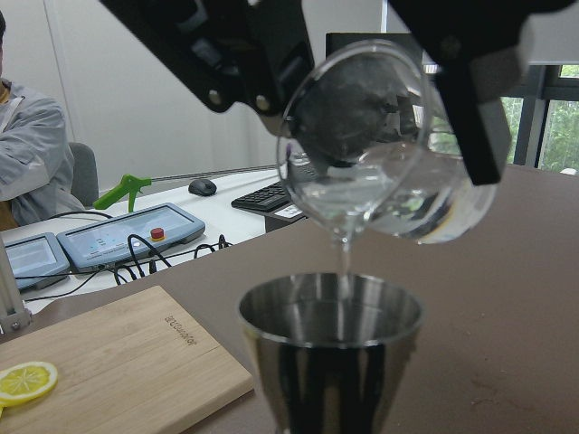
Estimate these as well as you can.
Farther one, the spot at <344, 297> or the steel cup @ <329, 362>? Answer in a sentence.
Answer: Ranking the spot at <344, 297> and the steel cup @ <329, 362> by depth, the farther comes out as the spot at <344, 297>.
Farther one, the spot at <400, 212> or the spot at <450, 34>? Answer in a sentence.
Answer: Ranking the spot at <400, 212> and the spot at <450, 34> by depth, the farther comes out as the spot at <400, 212>.
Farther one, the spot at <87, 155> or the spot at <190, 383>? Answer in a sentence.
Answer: Ranking the spot at <87, 155> and the spot at <190, 383> by depth, the farther comes out as the spot at <87, 155>.
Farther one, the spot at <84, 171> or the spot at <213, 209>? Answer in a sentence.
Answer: Ranking the spot at <84, 171> and the spot at <213, 209> by depth, the farther comes out as the spot at <84, 171>.
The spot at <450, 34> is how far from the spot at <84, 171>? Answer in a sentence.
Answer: The distance of the spot at <84, 171> from the spot at <450, 34> is about 166.0 cm.
